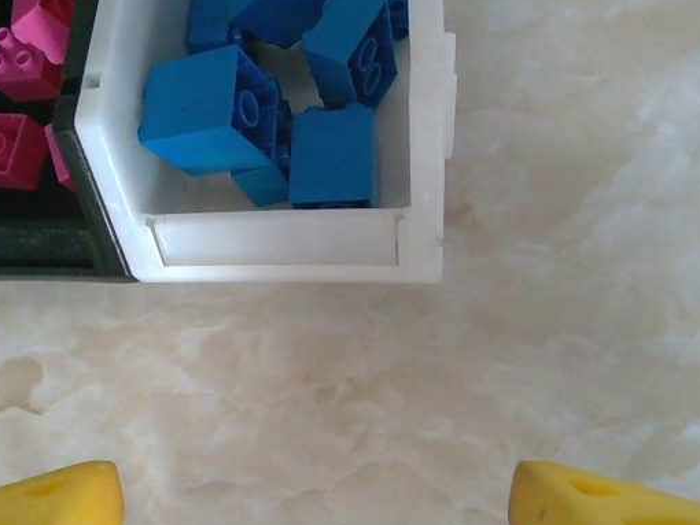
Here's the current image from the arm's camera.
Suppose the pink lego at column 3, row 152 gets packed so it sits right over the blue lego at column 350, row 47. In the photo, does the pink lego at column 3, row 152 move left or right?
Right
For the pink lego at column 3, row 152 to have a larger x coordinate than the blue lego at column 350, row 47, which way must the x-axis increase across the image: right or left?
Left
